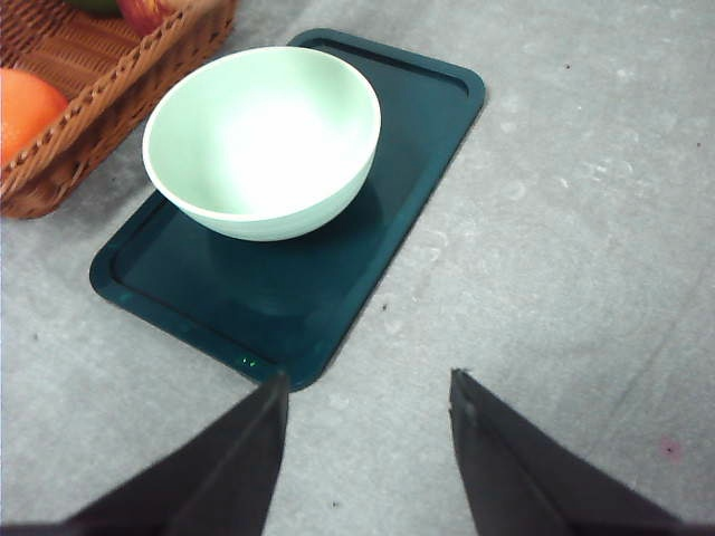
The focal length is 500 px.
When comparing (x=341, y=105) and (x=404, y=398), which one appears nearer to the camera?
(x=404, y=398)

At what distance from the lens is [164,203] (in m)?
0.336

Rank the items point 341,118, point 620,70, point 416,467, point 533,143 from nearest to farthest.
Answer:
point 416,467 < point 341,118 < point 533,143 < point 620,70

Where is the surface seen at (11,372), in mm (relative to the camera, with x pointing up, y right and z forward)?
(-60, -201, 286)

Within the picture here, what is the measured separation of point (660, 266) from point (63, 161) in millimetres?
369

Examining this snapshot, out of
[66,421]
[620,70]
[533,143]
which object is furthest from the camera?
[620,70]

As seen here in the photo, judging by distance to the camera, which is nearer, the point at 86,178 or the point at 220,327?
the point at 220,327

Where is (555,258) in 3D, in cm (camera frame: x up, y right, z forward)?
(0.5, 11.2, 30.2)

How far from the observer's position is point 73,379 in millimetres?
282

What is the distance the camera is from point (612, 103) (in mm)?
360

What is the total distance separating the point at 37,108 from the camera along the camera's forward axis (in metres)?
0.306

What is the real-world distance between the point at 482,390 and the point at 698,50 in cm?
39.8

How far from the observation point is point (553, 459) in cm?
8.3

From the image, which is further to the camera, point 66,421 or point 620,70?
point 620,70

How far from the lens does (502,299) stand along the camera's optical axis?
291 mm

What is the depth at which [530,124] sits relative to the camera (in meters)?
0.355

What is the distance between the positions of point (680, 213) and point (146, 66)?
34.7 cm

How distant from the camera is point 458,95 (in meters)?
0.367

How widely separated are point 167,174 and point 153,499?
0.787 ft

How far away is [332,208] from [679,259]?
204 millimetres

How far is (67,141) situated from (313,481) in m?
0.235

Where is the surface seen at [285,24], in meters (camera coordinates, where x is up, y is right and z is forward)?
(0.205, -0.069, 0.428)

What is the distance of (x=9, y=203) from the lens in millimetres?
299
